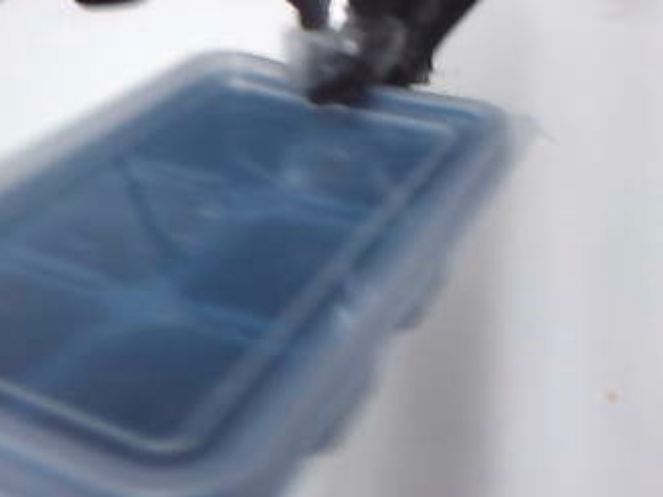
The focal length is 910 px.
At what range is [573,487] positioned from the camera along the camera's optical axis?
1.156ft

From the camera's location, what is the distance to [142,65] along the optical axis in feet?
1.747

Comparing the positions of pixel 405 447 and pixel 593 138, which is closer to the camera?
pixel 405 447

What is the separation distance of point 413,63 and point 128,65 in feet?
1.243

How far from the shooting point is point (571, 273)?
1.352 ft

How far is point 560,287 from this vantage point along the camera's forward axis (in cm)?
40.8

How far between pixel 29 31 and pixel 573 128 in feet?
1.109

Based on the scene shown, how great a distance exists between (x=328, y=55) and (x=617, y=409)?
243mm

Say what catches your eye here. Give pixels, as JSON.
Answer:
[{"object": "lid", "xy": [136, 320]}]

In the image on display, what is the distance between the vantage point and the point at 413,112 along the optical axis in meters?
0.181

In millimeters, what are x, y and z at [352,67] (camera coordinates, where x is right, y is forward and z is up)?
(4, 181, 36)

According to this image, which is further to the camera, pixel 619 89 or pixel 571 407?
pixel 619 89

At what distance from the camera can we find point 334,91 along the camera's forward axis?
0.597 feet

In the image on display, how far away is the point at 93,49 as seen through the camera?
54.9 cm

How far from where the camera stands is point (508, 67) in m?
0.495

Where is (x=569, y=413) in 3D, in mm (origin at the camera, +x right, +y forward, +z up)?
(93, 372, -65)

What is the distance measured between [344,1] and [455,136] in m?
0.036
